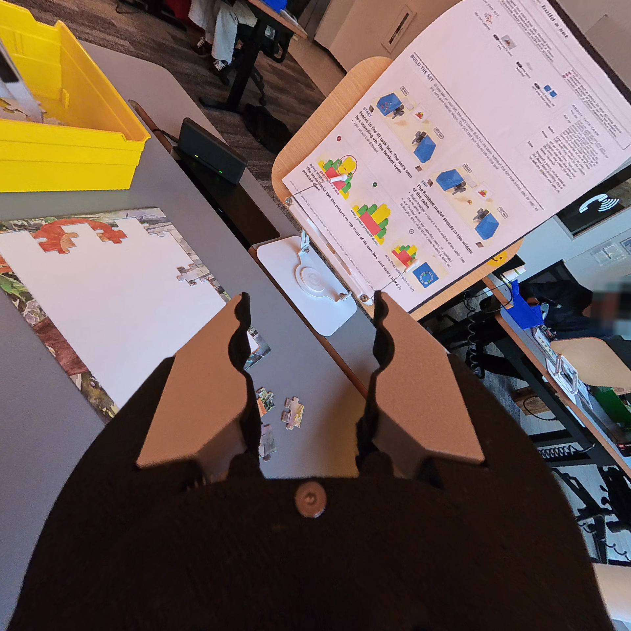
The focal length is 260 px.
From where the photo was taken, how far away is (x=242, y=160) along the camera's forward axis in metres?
0.544

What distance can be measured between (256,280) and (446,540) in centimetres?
47.1

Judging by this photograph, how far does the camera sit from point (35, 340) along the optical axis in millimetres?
268

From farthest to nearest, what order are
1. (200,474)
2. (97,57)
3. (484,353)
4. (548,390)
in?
(484,353)
(548,390)
(97,57)
(200,474)

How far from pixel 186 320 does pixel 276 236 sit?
0.966 ft

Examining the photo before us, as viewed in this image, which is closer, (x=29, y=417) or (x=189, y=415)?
(x=189, y=415)

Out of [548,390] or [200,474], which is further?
[548,390]

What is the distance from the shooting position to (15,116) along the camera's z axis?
366mm

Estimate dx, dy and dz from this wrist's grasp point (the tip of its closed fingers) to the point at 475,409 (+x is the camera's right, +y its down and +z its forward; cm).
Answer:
(4.5, 3.9, -8.1)

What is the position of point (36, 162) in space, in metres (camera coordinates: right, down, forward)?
(-0.322, -0.177, 0.306)

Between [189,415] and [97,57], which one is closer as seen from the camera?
[189,415]

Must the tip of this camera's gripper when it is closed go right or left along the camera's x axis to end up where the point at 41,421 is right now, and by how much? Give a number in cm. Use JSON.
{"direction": "left", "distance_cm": 25.0}

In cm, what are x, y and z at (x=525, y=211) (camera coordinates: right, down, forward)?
(26.5, -13.2, 33.5)

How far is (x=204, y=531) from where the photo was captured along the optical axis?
46mm

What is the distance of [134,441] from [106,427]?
0.034ft

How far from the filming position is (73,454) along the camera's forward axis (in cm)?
24.5

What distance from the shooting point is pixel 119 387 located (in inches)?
11.39

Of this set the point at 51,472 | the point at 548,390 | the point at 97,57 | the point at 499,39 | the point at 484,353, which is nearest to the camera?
the point at 51,472

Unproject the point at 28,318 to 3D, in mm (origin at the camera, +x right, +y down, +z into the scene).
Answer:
(-296, 3, 273)

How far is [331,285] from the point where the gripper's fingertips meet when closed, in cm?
45.0

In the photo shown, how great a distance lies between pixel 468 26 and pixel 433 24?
4.3 cm

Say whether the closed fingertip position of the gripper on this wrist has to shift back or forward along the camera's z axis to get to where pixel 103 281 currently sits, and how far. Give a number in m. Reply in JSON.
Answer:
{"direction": "forward", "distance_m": 0.179}

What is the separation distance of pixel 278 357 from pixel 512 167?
41.1cm

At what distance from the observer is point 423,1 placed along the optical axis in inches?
195.07

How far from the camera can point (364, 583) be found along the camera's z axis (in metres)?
0.041

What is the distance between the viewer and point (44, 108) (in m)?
0.400

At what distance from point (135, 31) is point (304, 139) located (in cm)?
274.7
